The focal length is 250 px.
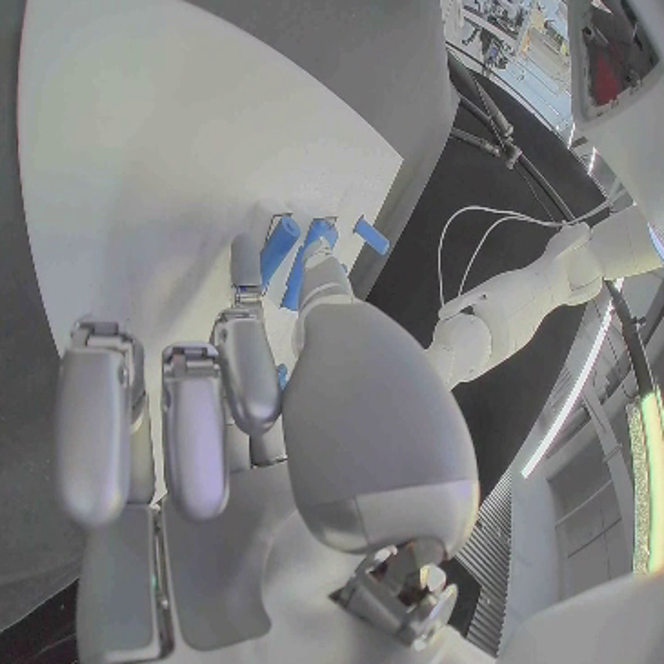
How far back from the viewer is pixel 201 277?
0.12 m

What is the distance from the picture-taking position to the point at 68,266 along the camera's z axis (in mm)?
52

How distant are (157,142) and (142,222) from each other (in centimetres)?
2.7

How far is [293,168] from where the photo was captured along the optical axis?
13.9 cm

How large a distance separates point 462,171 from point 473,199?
0.246 ft

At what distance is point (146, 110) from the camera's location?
0.05 m

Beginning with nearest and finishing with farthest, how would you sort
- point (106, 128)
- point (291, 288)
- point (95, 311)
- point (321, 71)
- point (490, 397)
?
point (106, 128) < point (95, 311) < point (321, 71) < point (291, 288) < point (490, 397)

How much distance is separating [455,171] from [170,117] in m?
0.83

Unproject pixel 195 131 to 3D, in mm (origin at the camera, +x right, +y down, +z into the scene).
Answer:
(-51, -64, 73)

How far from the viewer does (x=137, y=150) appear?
0.186 feet

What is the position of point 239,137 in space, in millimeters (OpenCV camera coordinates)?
(-40, -72, 93)

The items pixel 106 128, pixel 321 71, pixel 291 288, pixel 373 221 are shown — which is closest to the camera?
pixel 106 128

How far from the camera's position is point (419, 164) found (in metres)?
0.43

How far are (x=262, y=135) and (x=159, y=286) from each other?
0.08 meters

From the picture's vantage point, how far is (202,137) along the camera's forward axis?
0.08 m

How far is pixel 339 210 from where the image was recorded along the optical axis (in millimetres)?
228

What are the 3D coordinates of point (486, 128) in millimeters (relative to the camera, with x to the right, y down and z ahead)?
(497, -481, 582)

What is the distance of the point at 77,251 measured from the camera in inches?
2.09

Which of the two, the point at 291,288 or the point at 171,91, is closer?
the point at 171,91

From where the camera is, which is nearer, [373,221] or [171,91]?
[171,91]

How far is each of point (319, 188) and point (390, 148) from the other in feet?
0.47

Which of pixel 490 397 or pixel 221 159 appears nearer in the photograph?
pixel 221 159

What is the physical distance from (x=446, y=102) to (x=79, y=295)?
58.9 cm
